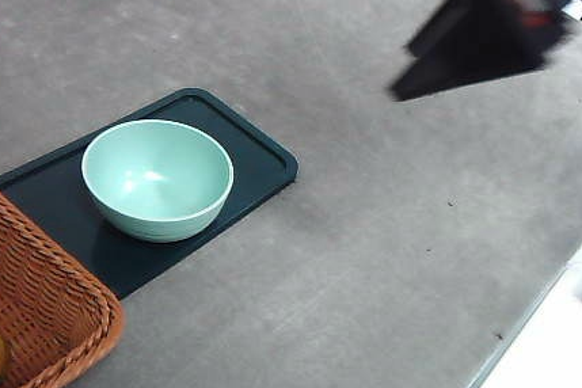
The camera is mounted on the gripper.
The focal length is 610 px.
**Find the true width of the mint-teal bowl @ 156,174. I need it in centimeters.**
12.0 cm

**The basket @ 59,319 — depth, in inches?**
17.5 in

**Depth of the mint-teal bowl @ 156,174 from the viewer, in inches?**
22.4 in

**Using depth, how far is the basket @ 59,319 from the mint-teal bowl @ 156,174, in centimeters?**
18.1 cm

